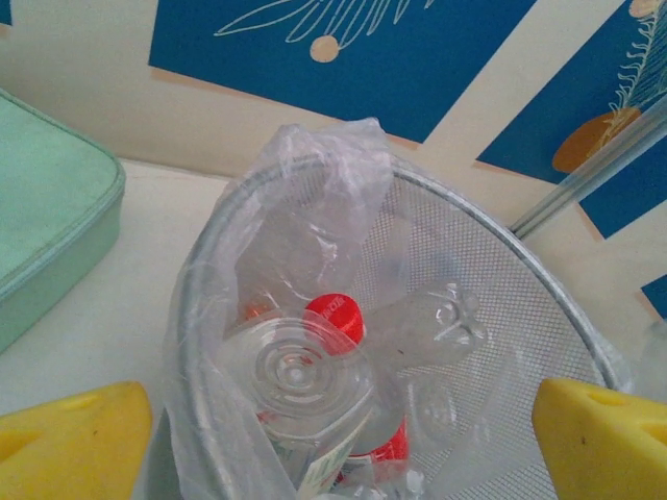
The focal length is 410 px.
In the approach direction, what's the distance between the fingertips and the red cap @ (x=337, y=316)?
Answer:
100 millimeters
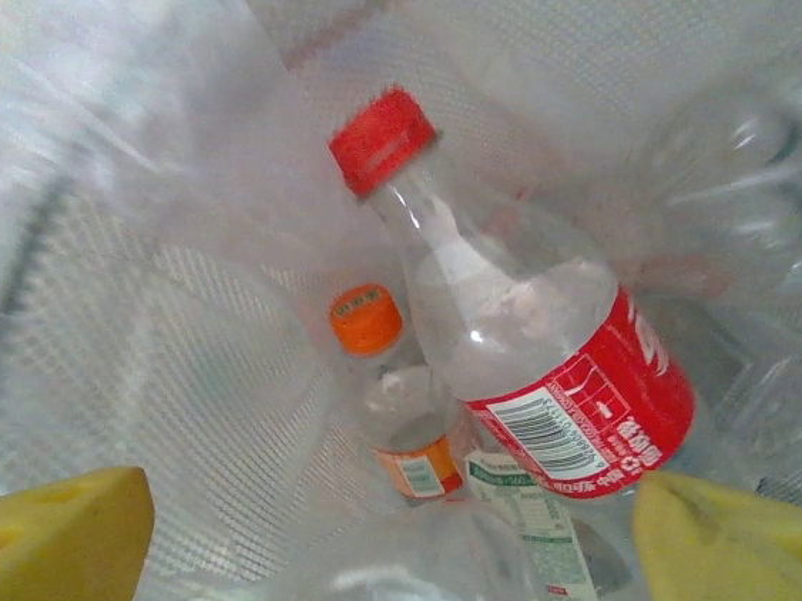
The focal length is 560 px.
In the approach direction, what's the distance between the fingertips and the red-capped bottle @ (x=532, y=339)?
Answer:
57 millimeters
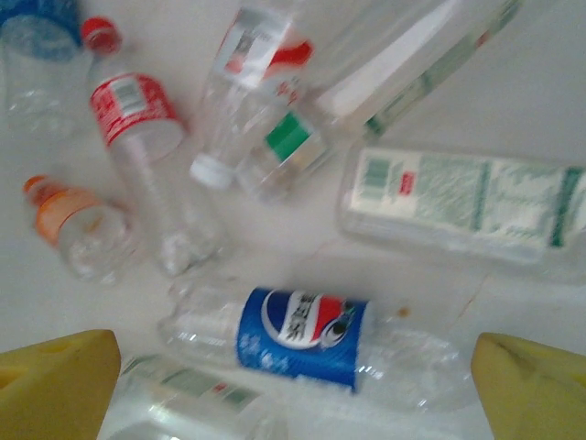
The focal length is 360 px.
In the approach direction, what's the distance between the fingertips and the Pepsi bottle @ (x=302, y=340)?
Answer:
89 millimeters
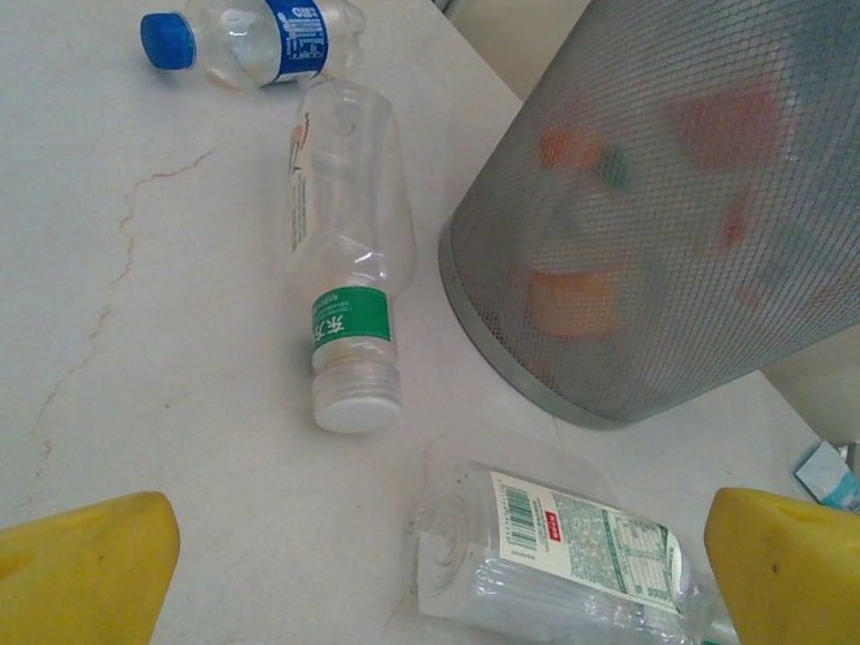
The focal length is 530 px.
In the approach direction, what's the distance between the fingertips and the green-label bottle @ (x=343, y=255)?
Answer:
179 millimeters
